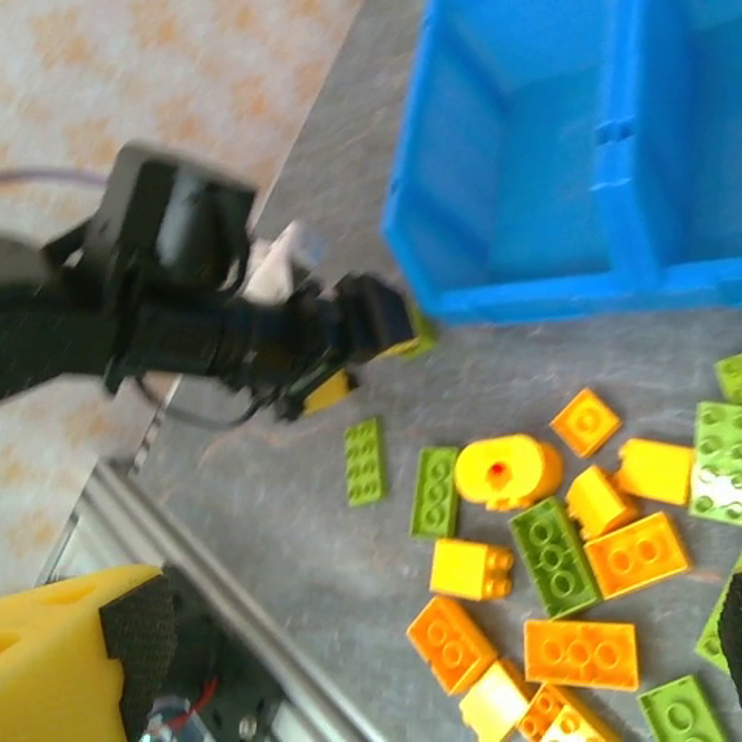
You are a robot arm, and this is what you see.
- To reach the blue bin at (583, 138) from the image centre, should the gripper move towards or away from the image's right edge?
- towards
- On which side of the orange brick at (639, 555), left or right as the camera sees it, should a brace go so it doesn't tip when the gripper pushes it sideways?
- right
